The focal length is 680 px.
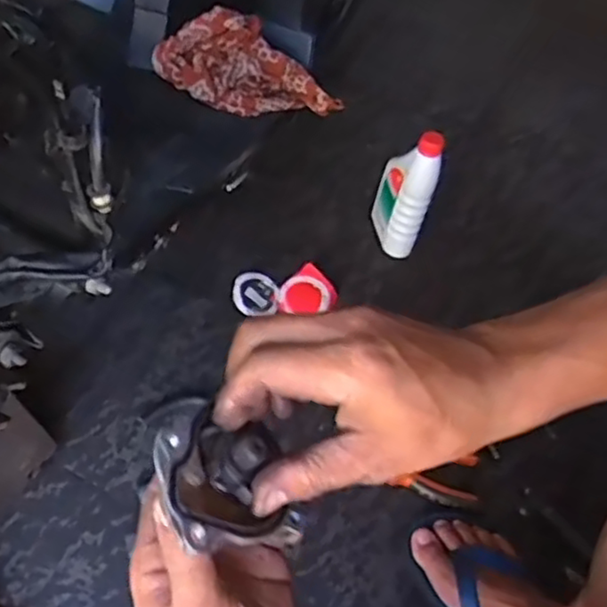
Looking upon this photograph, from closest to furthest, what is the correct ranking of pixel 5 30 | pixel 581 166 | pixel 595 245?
pixel 5 30
pixel 595 245
pixel 581 166

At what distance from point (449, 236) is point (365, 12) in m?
0.586

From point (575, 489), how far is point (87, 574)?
1.791 ft

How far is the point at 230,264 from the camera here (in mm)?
925

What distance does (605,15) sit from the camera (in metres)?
1.505

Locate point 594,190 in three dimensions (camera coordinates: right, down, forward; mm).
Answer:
(476, -187, 1151)

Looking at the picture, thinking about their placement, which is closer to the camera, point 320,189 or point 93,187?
point 93,187

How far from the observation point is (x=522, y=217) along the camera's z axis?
107.5 cm

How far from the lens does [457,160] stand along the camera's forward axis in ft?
3.734

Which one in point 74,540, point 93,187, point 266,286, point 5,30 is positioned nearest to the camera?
point 5,30

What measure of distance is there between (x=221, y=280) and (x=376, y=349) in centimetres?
64.1

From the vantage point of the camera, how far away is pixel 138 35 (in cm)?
73.6

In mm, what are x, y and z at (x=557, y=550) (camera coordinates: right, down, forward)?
(270, 264, 751)

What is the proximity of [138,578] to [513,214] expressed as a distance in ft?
2.919

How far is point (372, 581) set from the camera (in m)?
0.725

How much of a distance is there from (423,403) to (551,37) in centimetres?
138.7

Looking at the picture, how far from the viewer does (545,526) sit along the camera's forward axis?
766 millimetres

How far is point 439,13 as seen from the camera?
1.432 meters

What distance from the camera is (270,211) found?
0.987m

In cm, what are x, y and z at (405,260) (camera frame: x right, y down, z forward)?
(14.9, -6.4, 101.0)

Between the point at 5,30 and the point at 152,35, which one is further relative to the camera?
the point at 152,35

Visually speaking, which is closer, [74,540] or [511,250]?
[74,540]

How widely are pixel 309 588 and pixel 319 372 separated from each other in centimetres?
49.0
